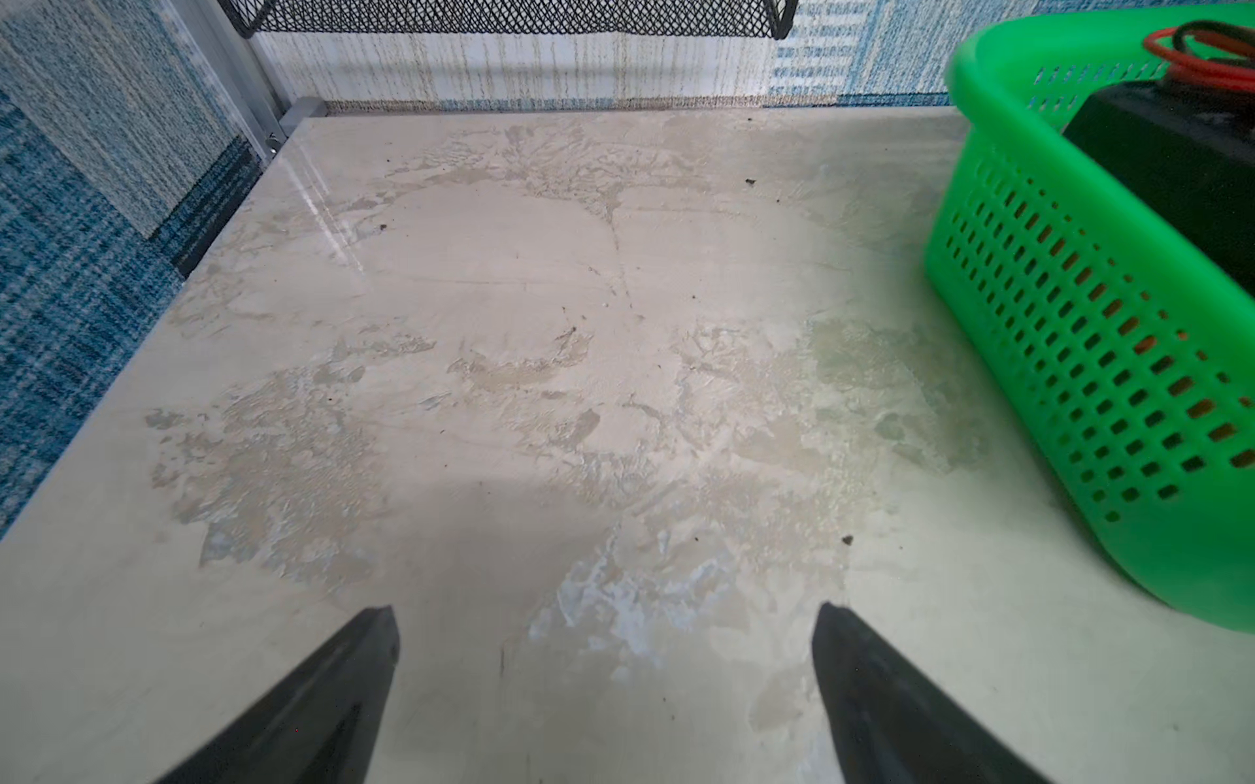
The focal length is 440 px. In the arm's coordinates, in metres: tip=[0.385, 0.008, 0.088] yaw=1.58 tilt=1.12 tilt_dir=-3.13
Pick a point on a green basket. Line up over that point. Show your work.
Green basket: at (1108, 325)
Where the gripper would land: (608, 668)
Error right in the image ≈ 0.172 m
Error up in the image ≈ 0.086 m
Image right, in the arm's axes = (cos(yaw), sin(yaw)) = (cos(1.58), sin(1.58)) = (-0.009, 1.000)
Image up, in the arm's axes = (-sin(yaw), cos(yaw)) = (-1.000, -0.009)
Move = error right × image right + error up × image up = 0.172 × (-0.009, 1.000) + 0.086 × (-1.000, -0.009) = (-0.088, 0.171) m
Target = tip + move = (0.385, 0.008) + (-0.088, 0.171) = (0.297, 0.179) m
Distance to move = √((-0.088)² + 0.171²) = 0.192 m
Lined up before the move (within 0.02 m)? 0.192 ≥ 0.02, so no
